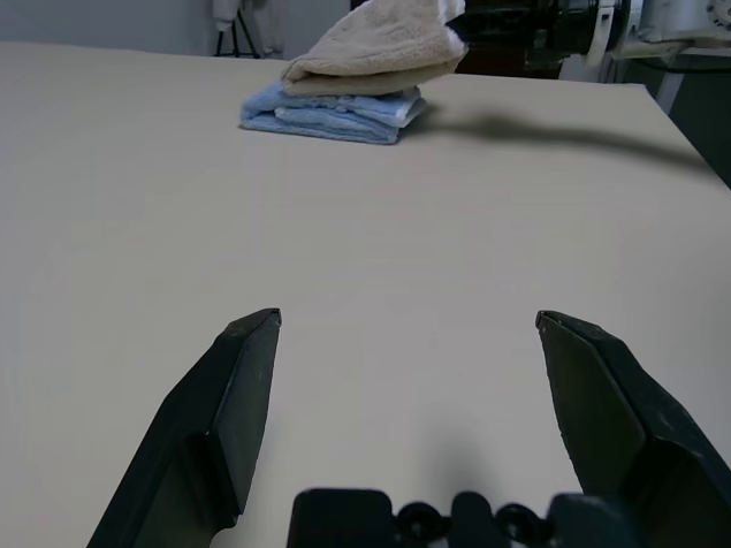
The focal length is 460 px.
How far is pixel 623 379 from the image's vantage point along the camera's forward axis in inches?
3.34

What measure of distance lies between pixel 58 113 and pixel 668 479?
2.219ft

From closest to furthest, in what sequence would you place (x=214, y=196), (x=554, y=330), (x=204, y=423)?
1. (x=204, y=423)
2. (x=554, y=330)
3. (x=214, y=196)

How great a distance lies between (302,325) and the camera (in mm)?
235

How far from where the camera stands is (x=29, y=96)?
607mm

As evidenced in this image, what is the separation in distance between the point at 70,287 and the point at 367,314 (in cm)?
17.9

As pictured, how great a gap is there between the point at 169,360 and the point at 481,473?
0.496 ft

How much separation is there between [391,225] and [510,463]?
187 mm

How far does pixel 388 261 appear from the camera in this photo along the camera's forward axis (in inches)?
11.13

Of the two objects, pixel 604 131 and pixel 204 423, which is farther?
pixel 604 131

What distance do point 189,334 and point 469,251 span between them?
17.5 centimetres

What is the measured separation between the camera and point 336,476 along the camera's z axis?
0.166 meters

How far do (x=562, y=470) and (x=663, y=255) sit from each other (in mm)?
191

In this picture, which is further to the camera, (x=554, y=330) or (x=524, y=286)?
(x=524, y=286)

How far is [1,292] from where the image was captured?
0.263 metres

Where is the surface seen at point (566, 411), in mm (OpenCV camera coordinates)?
(46, 32, 102)

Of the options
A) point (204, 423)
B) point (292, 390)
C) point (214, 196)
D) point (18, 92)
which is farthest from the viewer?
point (18, 92)

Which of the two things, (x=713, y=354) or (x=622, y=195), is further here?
(x=622, y=195)

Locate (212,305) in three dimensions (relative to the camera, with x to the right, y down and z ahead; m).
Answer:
(-0.085, 0.018, 0.252)

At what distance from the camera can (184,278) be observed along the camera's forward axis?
273 mm

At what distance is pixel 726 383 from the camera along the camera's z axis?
204mm

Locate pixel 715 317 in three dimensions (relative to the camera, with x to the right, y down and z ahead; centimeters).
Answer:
(19.0, 2.3, 24.2)

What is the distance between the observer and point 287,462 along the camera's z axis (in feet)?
0.562
